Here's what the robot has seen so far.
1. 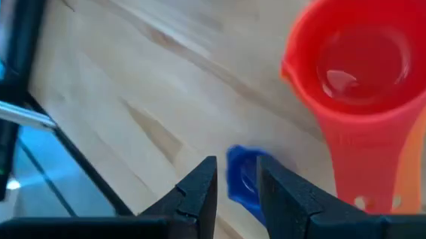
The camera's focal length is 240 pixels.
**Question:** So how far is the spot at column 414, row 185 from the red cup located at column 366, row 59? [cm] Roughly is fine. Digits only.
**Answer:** 8

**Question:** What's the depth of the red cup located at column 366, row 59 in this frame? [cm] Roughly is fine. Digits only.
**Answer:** 16

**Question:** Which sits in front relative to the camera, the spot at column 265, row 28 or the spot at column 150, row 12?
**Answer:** spot at column 265, row 28

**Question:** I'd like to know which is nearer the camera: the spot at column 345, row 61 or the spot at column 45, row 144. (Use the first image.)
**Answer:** spot at column 345, row 61

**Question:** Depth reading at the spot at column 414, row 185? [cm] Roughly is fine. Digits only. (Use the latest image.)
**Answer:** 14

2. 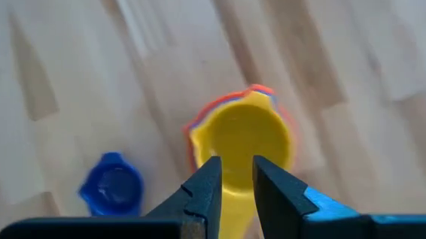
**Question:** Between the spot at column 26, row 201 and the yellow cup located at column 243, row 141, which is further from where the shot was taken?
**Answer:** spot at column 26, row 201

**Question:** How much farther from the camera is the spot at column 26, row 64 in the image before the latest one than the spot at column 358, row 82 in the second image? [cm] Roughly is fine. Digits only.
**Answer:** 21

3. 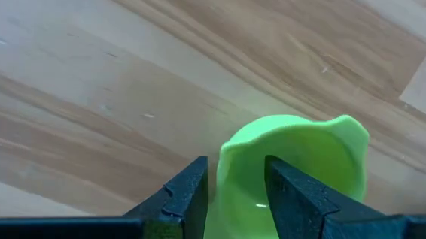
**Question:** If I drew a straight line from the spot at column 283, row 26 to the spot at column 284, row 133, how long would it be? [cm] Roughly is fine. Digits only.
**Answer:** 6

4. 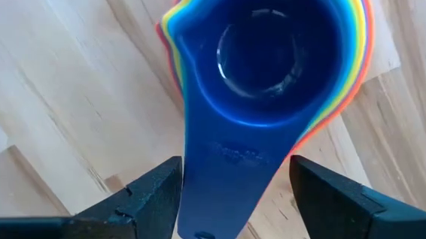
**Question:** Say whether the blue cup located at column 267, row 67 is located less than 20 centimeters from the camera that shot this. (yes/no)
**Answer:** Yes.

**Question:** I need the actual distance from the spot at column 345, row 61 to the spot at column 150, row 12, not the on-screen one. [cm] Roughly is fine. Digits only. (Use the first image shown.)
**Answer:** 22

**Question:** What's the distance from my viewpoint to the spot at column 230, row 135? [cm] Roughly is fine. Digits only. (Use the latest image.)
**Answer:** 10

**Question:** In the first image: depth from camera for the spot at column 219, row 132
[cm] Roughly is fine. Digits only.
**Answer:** 25

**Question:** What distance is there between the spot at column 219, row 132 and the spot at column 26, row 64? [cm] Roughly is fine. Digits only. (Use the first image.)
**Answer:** 42

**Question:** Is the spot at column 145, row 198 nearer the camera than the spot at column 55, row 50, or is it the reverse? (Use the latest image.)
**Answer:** spot at column 145, row 198

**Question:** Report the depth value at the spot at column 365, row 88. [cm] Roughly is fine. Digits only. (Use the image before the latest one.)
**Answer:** 13

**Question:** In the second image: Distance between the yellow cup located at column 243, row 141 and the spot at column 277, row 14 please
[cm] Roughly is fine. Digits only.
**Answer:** 14

